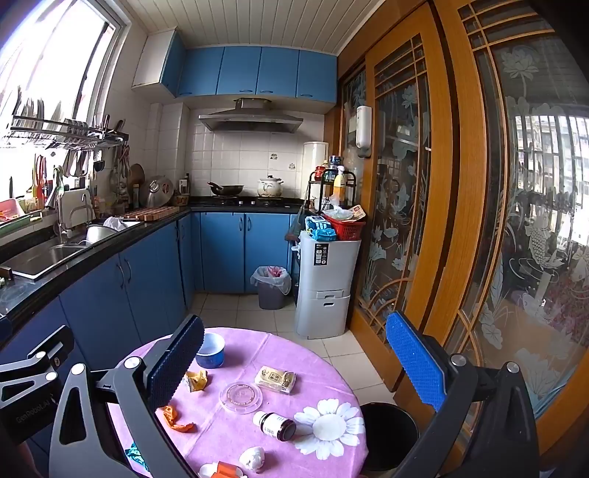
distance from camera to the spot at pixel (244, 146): 2.02m.
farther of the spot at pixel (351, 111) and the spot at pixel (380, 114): The spot at pixel (351, 111).
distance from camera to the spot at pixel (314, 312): 1.39m.
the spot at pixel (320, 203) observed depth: 1.45m.
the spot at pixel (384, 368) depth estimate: 1.05m.
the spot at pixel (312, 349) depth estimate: 1.34m.
